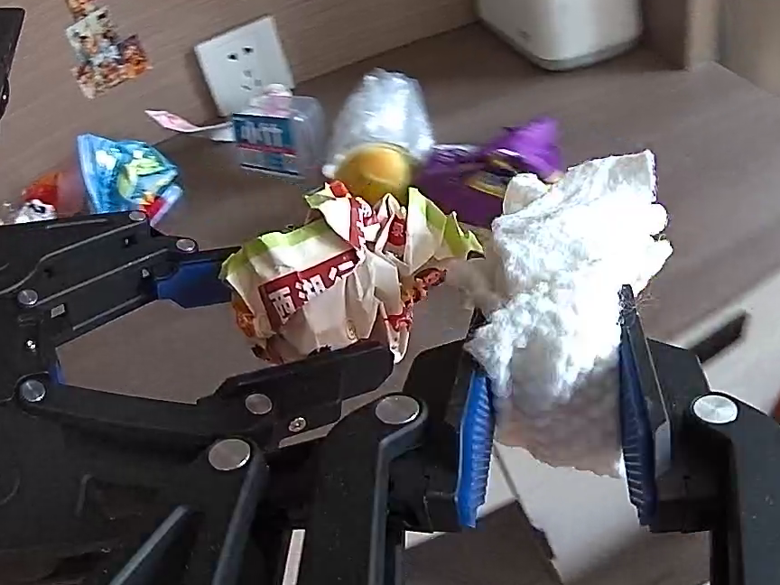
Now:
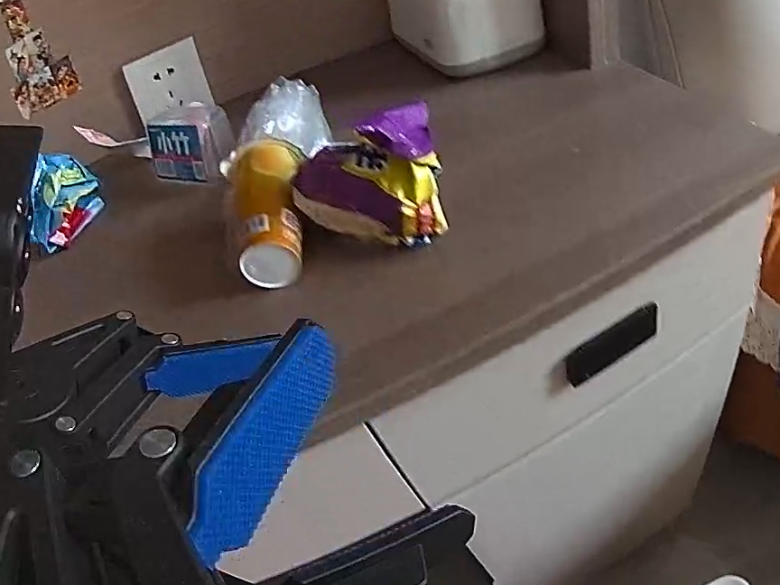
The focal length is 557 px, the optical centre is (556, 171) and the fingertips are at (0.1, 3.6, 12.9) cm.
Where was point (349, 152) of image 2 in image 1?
[469, 165]
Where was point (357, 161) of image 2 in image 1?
[483, 177]
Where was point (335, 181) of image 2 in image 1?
[460, 196]
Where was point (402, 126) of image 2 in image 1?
[535, 147]
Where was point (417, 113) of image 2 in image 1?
[545, 131]
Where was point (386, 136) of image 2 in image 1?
[521, 159]
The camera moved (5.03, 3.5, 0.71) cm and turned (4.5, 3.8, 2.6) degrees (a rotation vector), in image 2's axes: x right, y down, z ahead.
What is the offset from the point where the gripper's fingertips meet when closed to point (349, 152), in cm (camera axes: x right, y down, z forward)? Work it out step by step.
Same point in image 1: (469, 165)
Lens distortion: too large to triangulate
Depth ≈ 29.7 cm
Right of the camera ≈ -11.6 cm
Down from the camera ≈ -1.1 cm
Offset = (right, down, depth) − fingertips = (-11.6, -1.1, 29.7) − (0.1, 3.6, 12.9) = (-11.7, -4.7, 16.8) cm
Between the fingers? no
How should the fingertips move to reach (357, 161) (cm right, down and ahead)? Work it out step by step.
Same point in image 1: (483, 177)
Lens distortion: too large to triangulate
Depth ≈ 28.9 cm
Right of the camera ≈ -10.9 cm
Down from the camera ≈ -0.6 cm
Offset = (right, down, depth) − fingertips = (-10.9, -0.6, 28.9) − (0.1, 3.6, 12.9) = (-11.0, -4.2, 16.0) cm
Between the fingers? no
